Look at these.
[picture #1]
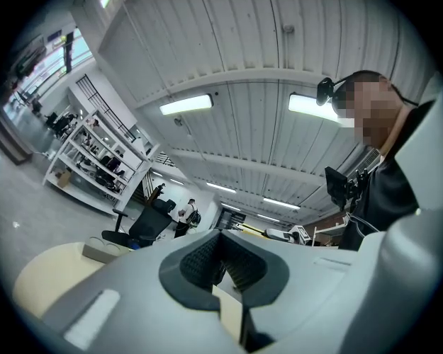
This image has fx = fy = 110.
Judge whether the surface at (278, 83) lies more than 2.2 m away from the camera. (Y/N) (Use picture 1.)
N.

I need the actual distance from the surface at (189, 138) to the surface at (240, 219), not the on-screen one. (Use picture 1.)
About 5.66 m.

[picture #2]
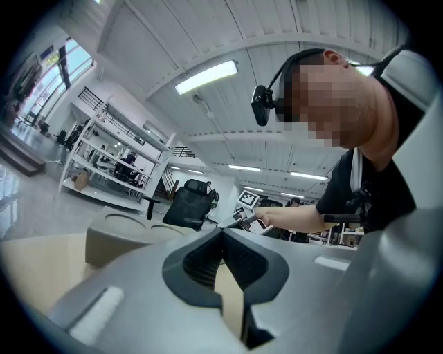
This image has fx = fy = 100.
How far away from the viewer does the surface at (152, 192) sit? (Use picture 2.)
About 2.68 m.

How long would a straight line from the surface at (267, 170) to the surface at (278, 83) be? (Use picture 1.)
About 1.81 m.

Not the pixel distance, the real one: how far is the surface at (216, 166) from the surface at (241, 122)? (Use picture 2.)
About 3.11 m.

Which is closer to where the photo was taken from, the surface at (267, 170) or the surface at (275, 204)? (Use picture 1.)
The surface at (267, 170).

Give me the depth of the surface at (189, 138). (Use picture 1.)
About 2.37 m.

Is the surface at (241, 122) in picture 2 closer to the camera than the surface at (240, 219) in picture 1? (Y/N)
Y.

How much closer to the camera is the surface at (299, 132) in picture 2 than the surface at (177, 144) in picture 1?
1.43 m.

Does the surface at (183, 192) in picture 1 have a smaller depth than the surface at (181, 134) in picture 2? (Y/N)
N.

